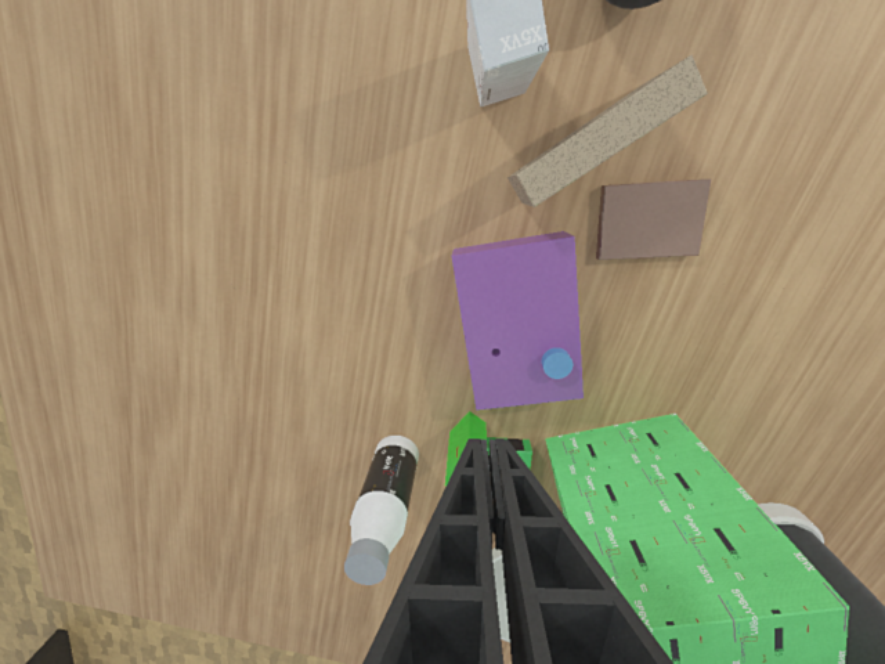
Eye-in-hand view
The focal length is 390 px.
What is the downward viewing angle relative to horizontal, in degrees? 69 degrees
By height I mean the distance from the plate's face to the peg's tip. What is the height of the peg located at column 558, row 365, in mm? 10 millimeters
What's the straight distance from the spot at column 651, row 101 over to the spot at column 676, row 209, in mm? 98 millimeters
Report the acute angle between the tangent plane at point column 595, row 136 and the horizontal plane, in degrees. 0 degrees
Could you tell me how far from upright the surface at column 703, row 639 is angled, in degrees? 90 degrees
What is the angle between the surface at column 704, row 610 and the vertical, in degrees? 0 degrees
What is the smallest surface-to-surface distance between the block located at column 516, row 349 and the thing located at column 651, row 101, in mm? 26 millimeters
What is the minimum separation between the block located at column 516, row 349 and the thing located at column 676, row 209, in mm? 23 millimeters
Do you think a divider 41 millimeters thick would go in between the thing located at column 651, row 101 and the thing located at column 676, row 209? no
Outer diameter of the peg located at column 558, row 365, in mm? 22 millimeters
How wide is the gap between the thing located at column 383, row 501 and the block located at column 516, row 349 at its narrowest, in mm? 86 millimeters
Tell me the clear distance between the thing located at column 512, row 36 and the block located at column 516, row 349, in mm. 97 millimeters
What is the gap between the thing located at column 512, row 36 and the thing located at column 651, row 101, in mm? 41 millimeters
